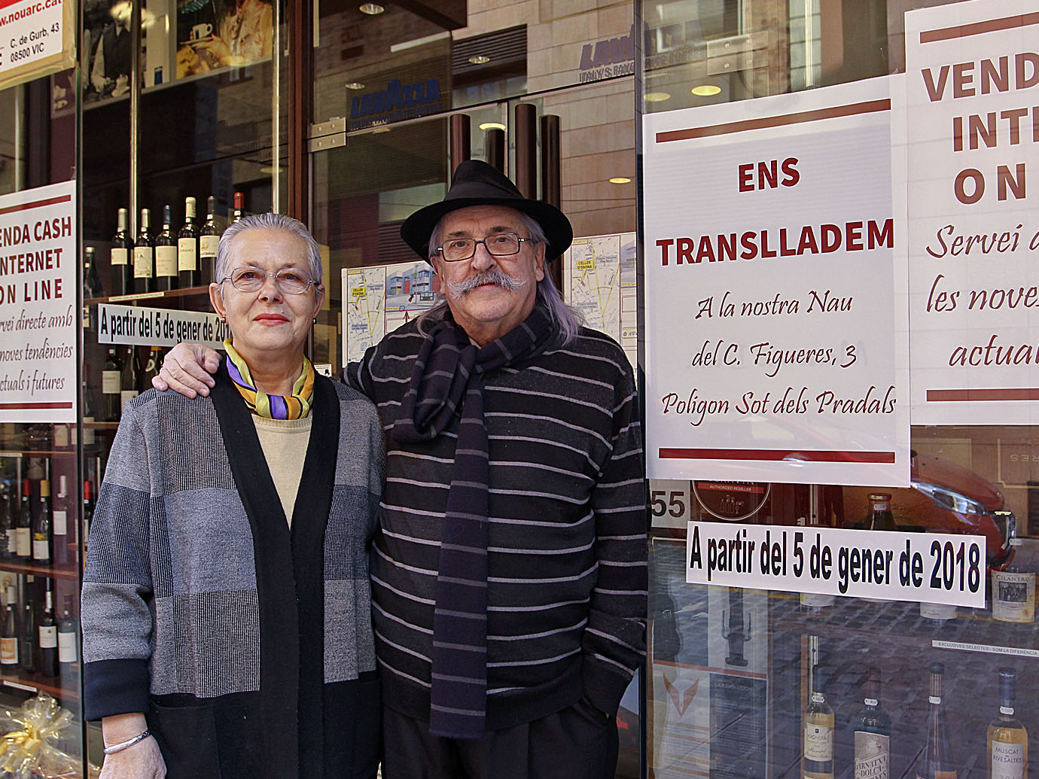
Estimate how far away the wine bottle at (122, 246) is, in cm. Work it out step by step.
Edge pixels: (124, 207), (119, 294)
Real size ≈ 33.5 cm
Size in pixels = √((124 - 119)² + (294 - 207)²) = 87 px
Focal length ≈ 920 px
Distance from the camera = focal length × real size / size in pixels = 920 × 33.5 / 87 = 354.3 cm
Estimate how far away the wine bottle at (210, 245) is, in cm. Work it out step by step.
Edge pixels: (209, 196), (209, 284)
Real size ≈ 34.3 cm
Size in pixels = 284 - 196 = 88 px
Distance from the camera = focal length × real size / size in pixels = 920 × 34.3 / 88 = 358.6 cm
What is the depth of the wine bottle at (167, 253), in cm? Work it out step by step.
Edge pixels: (165, 205), (165, 290)
Real size ≈ 32.9 cm
Size in pixels = 290 - 205 = 85 px
Distance from the camera = focal length × real size / size in pixels = 920 × 32.9 / 85 = 356.1 cm
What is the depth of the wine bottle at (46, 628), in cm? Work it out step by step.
Edge pixels: (46, 590), (49, 677)
Real size ≈ 30.0 cm
Size in pixels = √((49 - 46)² + (677 - 590)²) = 87 px
Distance from the camera = focal length × real size / size in pixels = 920 × 30.0 / 87 = 317.2 cm
